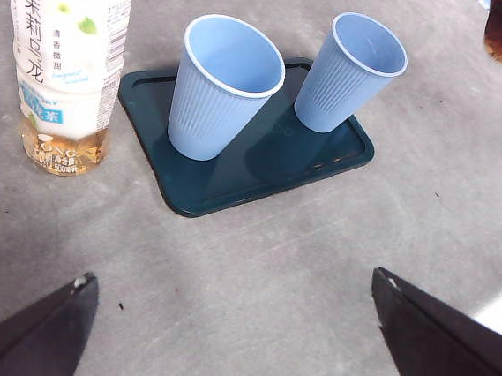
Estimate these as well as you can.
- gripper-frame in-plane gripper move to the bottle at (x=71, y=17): Left by 8 cm, up by 8 cm
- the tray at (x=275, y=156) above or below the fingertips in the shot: Above
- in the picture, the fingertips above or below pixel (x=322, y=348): Above
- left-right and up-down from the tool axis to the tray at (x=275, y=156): Right by 4 cm, down by 5 cm
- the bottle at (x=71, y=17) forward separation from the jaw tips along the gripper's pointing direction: 11 cm
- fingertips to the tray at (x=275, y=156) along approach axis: 30 cm
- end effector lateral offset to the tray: Right by 4 cm
